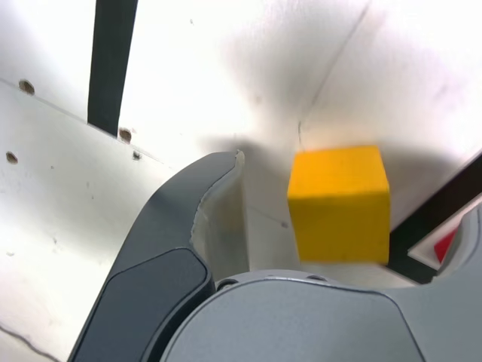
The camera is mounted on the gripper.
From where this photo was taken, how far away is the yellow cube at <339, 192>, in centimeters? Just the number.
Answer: 11.7
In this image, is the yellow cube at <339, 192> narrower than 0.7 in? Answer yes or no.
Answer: no
